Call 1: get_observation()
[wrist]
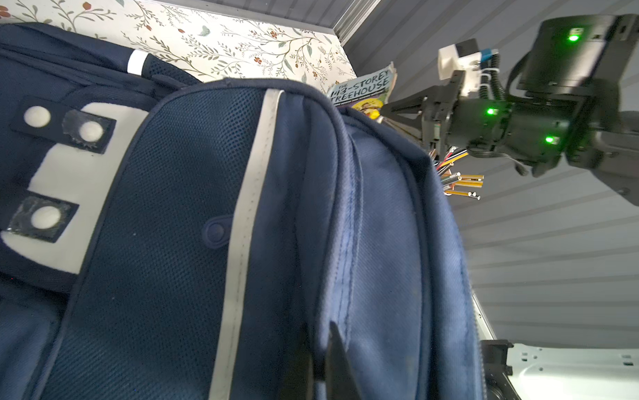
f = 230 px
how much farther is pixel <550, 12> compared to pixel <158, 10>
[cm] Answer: 8.8
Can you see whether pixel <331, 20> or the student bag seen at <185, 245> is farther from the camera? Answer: pixel <331, 20>
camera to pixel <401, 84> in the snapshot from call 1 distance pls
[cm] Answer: 63.3
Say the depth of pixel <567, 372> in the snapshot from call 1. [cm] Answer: 30.7
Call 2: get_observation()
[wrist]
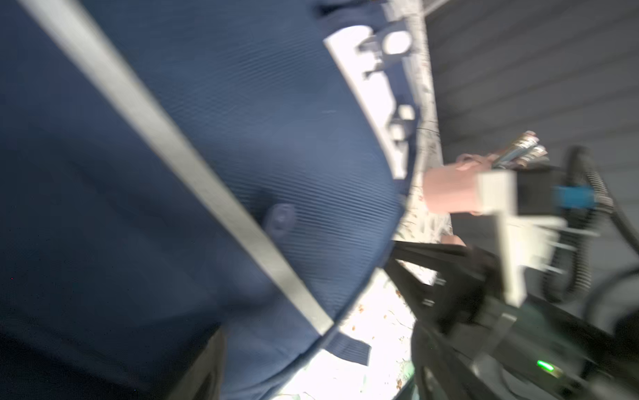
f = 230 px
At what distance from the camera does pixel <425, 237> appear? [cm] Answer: 46.0
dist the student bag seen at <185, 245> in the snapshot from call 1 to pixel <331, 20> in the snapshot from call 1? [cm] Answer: 72.0
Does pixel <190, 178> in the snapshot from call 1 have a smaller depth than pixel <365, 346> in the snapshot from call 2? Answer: yes
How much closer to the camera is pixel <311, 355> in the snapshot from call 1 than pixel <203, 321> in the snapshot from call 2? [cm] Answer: 2.5
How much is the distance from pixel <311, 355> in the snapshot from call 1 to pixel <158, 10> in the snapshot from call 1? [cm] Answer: 47.0
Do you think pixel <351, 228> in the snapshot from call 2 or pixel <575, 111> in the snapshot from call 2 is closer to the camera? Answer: pixel <351, 228> in the snapshot from call 2
